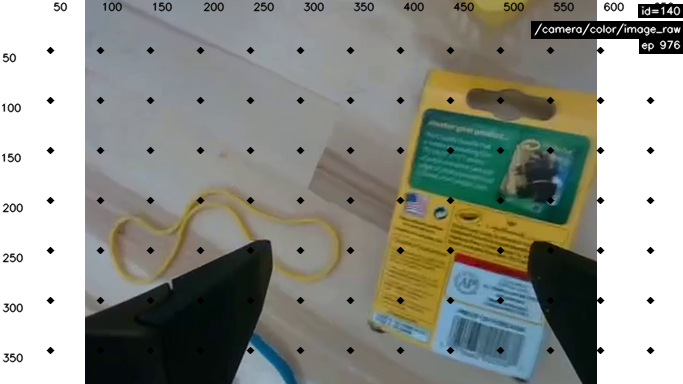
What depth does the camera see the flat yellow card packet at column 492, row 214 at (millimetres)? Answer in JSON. {"estimate_mm": 138}
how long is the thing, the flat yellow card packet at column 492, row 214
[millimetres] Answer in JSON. {"estimate_mm": 115}
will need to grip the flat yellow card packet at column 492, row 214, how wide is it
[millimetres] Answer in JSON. {"estimate_mm": 69}
